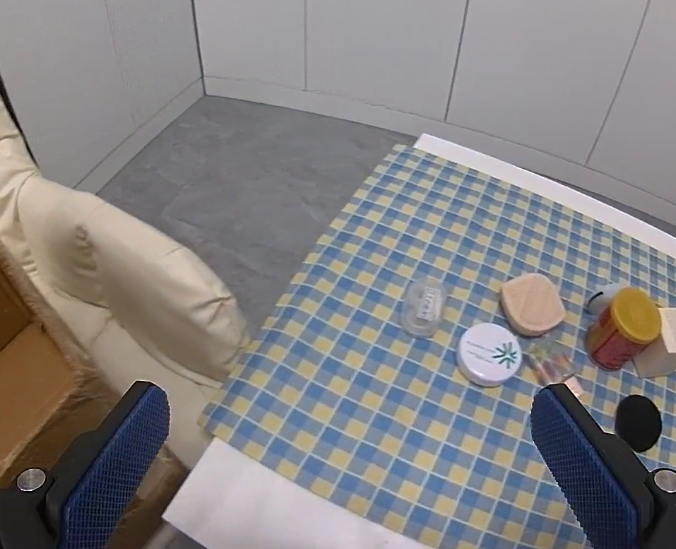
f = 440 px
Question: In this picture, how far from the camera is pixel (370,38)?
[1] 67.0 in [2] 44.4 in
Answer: 2

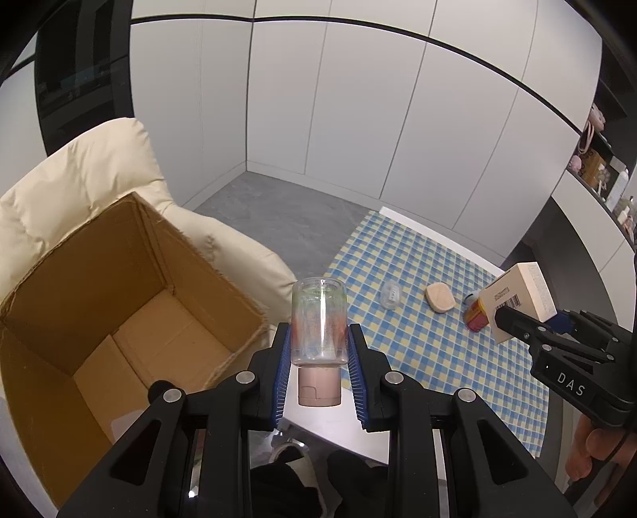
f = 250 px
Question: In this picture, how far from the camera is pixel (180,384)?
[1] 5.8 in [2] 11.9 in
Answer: 2

